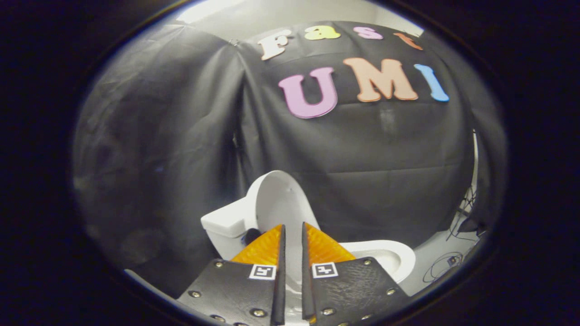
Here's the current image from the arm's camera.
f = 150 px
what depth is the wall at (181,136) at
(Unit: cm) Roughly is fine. 45 cm.
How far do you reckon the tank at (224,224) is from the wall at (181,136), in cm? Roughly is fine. 45 cm.
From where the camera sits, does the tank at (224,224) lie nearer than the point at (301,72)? Yes.
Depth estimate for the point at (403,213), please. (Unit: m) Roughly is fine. 0.60 m.
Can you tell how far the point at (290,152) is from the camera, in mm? 794 mm.
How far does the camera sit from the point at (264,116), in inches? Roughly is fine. 32 in.
